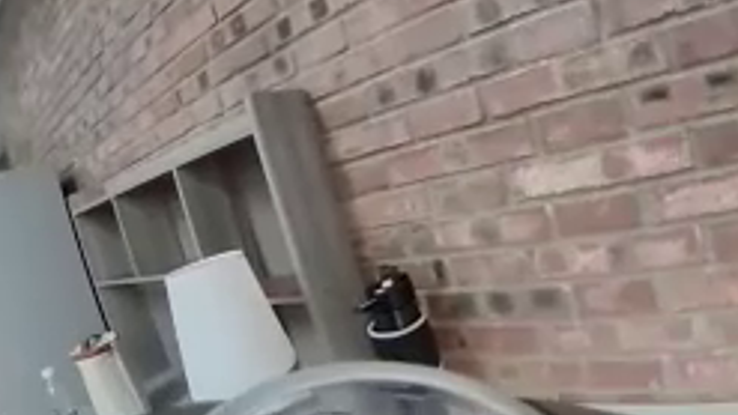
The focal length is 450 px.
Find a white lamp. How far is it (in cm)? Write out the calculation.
Position in the image: (231, 335)
Opposite edges: (179, 345), (269, 305)
Span in pixels = √((269 - 179)² + (345 - 305)²) = 98 px
Real span ≈ 13.2 cm
Distance from the camera = focal length × real span / span in pixels = 450 × 13.2 / 98 = 60.6 cm
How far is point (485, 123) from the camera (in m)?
0.602
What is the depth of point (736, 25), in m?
0.400
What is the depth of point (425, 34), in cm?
61.9
